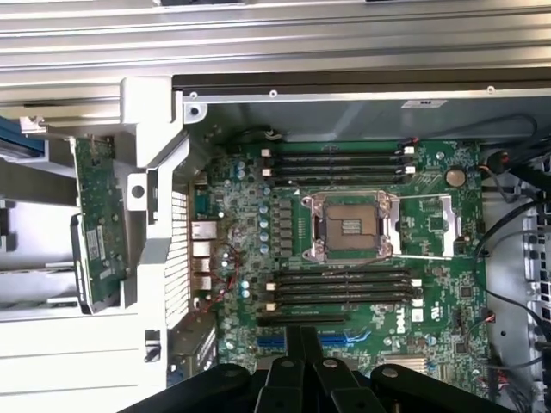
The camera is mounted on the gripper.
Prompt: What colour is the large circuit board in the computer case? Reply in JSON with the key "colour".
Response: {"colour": "green"}

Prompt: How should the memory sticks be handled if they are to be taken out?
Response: Release the end clips, hold by the edges

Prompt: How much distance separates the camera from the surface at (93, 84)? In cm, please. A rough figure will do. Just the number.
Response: 39

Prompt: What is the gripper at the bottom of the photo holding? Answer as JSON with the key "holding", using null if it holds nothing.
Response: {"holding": null}

